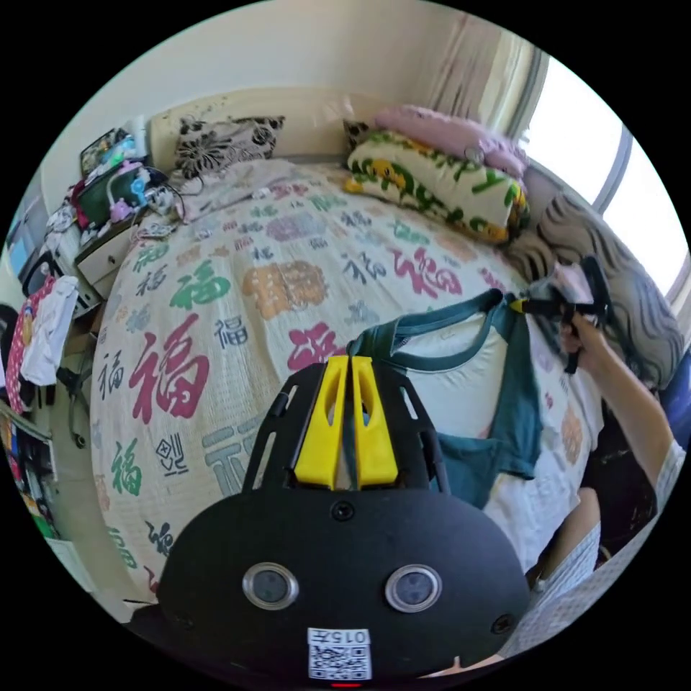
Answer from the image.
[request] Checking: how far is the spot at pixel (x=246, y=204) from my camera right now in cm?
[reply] approximately 64 cm
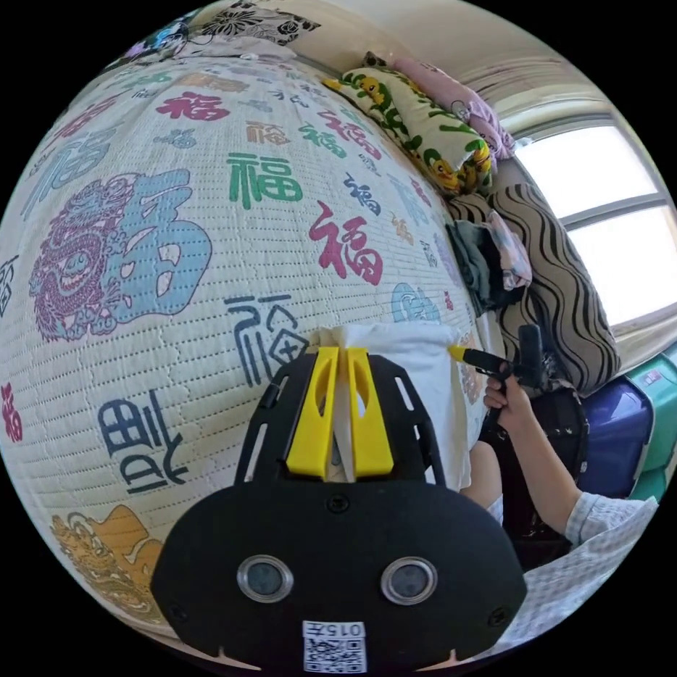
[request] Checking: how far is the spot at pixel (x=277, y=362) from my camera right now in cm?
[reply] approximately 13 cm
